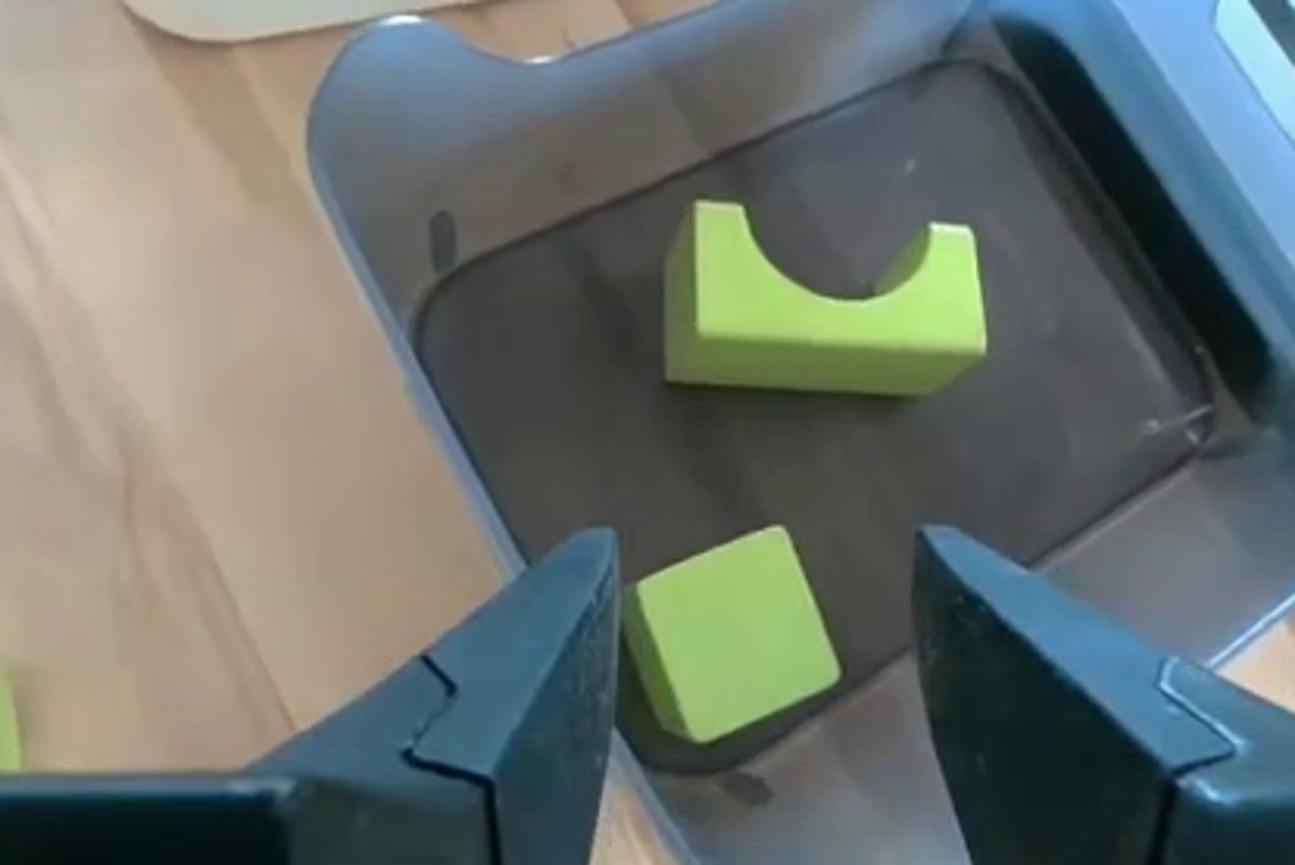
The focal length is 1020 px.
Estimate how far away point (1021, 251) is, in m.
0.26
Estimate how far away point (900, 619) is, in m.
0.22
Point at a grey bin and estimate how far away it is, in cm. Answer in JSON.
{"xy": [1131, 176], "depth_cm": 25.7}
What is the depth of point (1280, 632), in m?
0.24
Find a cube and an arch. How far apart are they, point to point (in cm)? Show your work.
Cube: pixel (734, 635), depth: about 18.0 cm
Arch: pixel (819, 310), depth: about 20.2 cm
Difference in the image plane: about 6.2 cm
Depth difference = 20.2 - 18.0 = 2.2 cm
Straight-line distance = sqrt(difference in the image plane^2 + depth difference^2) = sqrt(6.2^2 + 2.2^2) = 6.6 cm
